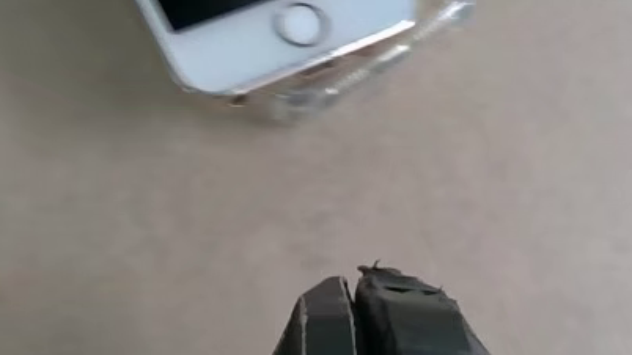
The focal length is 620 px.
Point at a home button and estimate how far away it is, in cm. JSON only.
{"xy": [302, 24], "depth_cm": 12.9}
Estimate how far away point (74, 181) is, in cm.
12.6
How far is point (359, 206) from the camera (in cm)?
14.4
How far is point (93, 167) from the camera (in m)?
0.127
